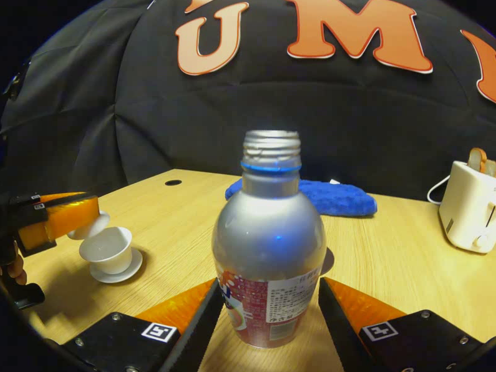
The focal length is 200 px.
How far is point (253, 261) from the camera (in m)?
0.078
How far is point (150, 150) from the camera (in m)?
0.631
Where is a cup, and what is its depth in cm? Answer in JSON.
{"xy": [107, 249], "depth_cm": 20.0}
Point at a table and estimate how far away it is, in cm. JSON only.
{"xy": [398, 259], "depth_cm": 22.9}
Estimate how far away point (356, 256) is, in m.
0.249
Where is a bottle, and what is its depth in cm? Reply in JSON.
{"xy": [268, 241], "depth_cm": 7.7}
